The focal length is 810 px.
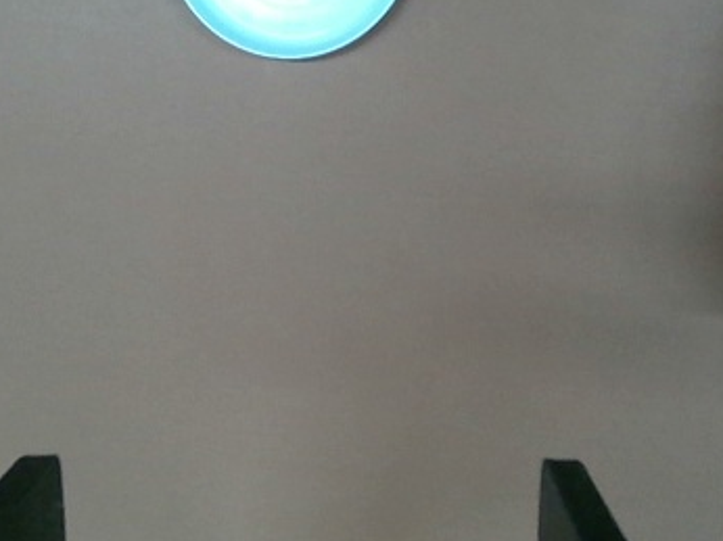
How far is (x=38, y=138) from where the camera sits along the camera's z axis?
0.633 m

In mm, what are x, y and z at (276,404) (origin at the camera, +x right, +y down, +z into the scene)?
(-70, 109, 677)

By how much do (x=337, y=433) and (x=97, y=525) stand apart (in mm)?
227

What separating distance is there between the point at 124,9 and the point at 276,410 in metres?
0.342

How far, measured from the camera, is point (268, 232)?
25.28 inches

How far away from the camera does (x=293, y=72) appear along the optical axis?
2.004 ft

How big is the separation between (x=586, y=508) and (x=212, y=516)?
618 millimetres

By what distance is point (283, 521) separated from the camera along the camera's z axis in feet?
2.305

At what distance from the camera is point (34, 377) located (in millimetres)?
681

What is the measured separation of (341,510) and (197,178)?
302 millimetres

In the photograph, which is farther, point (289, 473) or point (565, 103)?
point (289, 473)

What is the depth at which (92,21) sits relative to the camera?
608 mm

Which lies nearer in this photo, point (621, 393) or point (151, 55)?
point (151, 55)

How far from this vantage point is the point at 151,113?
0.623 m

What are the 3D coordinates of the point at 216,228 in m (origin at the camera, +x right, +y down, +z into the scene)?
(-0.116, -0.034, 0.643)

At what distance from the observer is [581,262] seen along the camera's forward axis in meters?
0.637

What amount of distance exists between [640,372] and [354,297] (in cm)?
23.6

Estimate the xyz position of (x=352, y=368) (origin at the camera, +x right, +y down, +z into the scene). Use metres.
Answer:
(-0.008, 0.078, 0.666)

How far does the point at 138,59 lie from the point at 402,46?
0.204m

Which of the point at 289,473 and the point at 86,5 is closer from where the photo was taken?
the point at 86,5

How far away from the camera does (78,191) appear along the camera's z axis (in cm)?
64.1
